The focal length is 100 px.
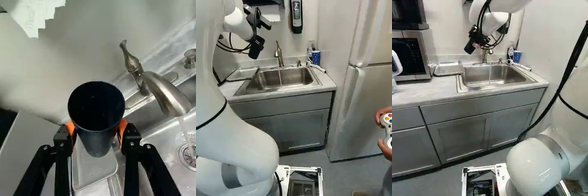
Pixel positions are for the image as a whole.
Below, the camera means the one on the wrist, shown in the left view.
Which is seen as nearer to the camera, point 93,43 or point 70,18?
point 70,18

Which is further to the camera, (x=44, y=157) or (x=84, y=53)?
(x=84, y=53)

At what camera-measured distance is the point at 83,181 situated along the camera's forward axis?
399 mm

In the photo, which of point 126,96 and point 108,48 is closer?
point 108,48

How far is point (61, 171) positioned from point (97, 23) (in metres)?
0.421

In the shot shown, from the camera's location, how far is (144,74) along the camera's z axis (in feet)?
0.853

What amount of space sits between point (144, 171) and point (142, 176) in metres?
0.030

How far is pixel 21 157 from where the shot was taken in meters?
0.323

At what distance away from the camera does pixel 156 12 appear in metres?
0.367

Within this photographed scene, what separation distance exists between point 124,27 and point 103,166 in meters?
0.547

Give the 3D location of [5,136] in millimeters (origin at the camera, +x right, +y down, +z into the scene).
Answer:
(-330, 139, 335)

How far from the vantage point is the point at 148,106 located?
447mm

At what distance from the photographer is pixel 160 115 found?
0.489m

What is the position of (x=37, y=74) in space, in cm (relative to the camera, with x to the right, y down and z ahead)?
(-25.7, -9.7, 41.6)

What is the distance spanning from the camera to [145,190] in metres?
0.392

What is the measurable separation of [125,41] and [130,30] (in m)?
0.153

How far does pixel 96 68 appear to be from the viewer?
1.494ft
